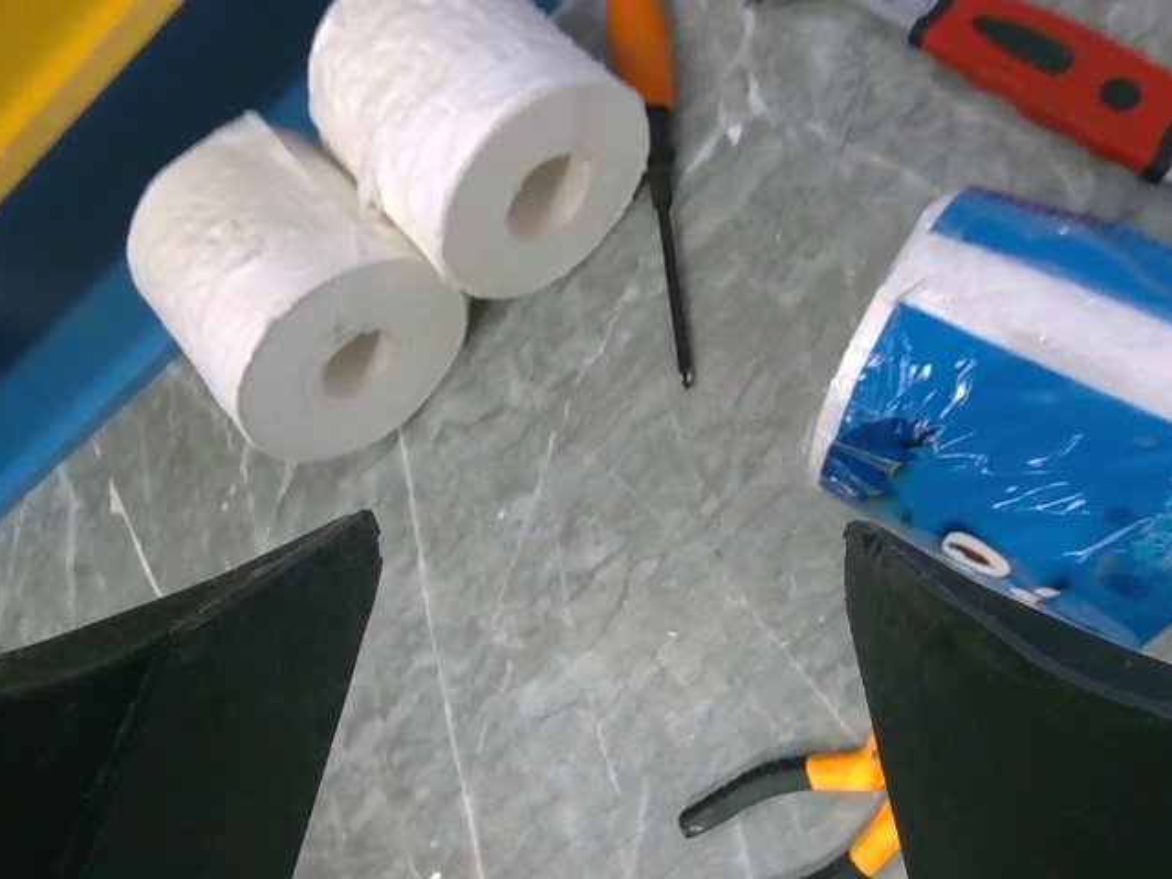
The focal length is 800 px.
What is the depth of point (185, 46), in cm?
47.9
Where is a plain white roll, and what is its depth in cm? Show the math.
Pixel: (310, 312)
Edges: (201, 375), (369, 213)
Size in pixels = √((369 - 201)² + (375 - 213)²) = 233 px
Actual size ≈ 9.4 cm
Depth = focal length × actual size / size in pixels = 800 × 9.4 / 233 = 32.3 cm
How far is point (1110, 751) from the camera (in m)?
0.064
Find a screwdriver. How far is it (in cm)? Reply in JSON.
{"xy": [651, 50], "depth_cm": 34.5}
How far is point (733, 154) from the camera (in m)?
0.348
